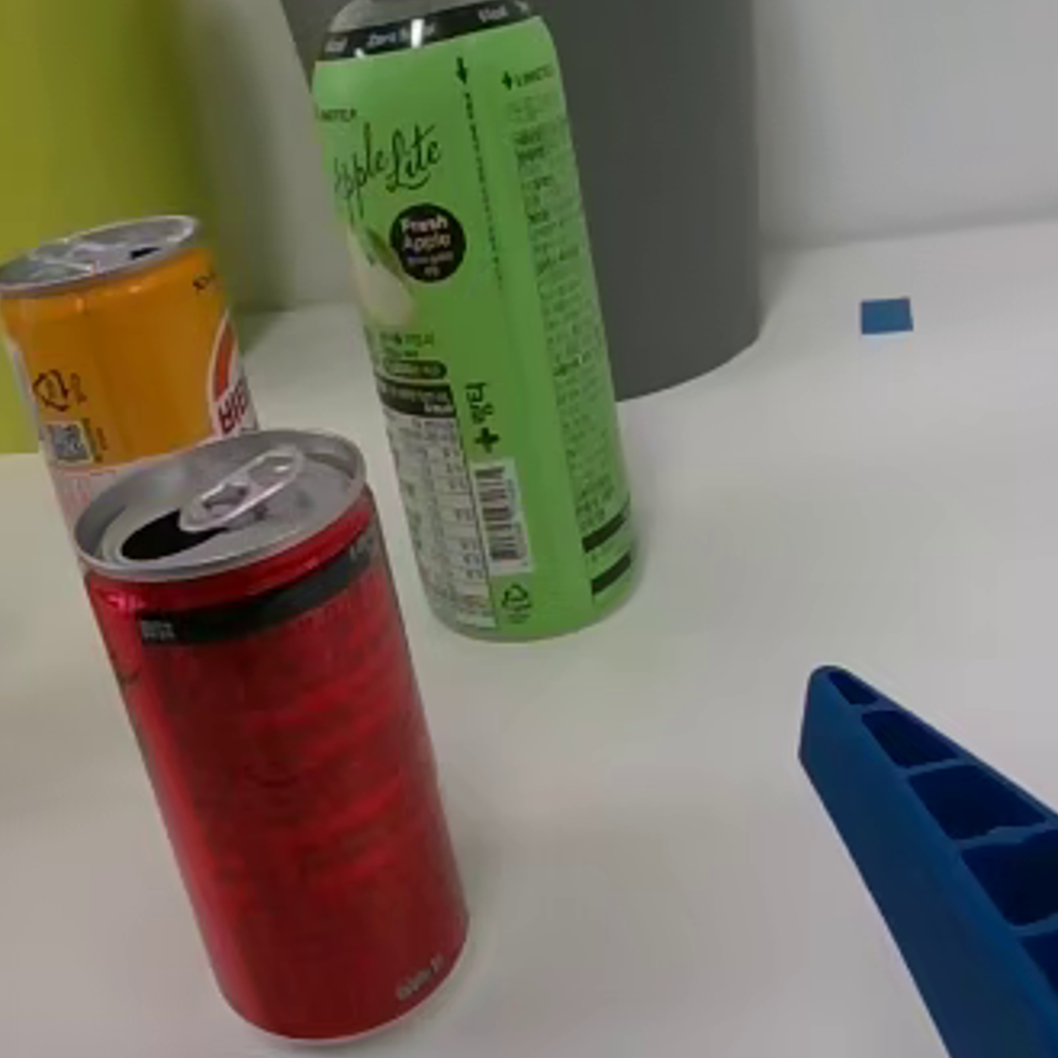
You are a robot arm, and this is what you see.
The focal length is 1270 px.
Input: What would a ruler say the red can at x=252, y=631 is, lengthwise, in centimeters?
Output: about 11.2 cm
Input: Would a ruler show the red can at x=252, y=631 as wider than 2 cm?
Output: yes
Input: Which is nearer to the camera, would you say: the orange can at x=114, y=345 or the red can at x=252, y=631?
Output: the red can
